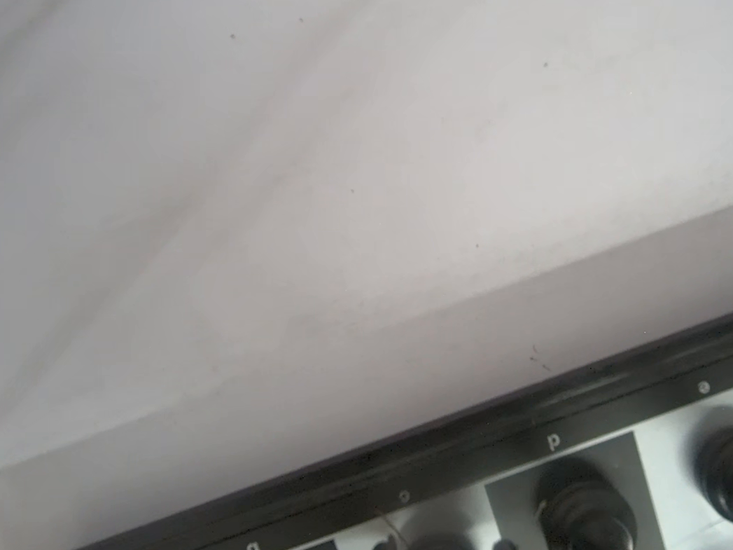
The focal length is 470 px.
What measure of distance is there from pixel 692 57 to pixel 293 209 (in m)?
0.105

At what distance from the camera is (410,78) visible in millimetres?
117

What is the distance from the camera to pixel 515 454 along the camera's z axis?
3.91 inches

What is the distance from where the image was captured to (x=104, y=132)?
0.127 metres

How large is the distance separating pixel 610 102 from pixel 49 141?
0.447 feet

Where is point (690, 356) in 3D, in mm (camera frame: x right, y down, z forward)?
(71, 16, 92)

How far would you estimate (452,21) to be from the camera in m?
0.115

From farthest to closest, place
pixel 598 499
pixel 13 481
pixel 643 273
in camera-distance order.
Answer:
pixel 13 481 > pixel 643 273 > pixel 598 499

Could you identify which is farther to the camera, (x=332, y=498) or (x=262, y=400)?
(x=262, y=400)

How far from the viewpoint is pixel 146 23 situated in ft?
0.408

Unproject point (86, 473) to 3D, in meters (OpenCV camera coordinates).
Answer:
(-0.071, 0.049, 0.134)

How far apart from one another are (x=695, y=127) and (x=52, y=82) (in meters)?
0.156

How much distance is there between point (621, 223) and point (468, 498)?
74mm

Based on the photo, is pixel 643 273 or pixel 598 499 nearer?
pixel 598 499

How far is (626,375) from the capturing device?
94 mm

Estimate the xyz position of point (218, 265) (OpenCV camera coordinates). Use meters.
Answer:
(-0.035, -0.002, 0.126)

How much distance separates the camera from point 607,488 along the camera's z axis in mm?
94

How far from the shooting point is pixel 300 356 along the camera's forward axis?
0.410ft

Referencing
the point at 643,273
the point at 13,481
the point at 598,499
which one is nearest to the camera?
the point at 598,499

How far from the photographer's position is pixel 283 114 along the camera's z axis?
122 millimetres

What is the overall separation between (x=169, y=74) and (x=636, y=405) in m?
0.130

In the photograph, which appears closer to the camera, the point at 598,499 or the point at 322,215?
the point at 598,499
